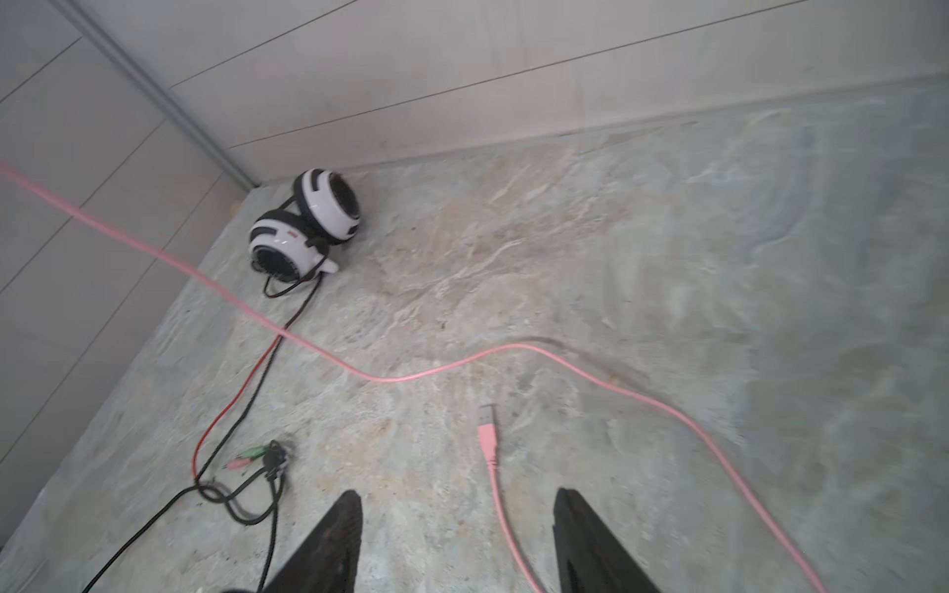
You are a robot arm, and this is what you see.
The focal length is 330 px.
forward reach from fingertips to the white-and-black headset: 373 millimetres
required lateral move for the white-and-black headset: left
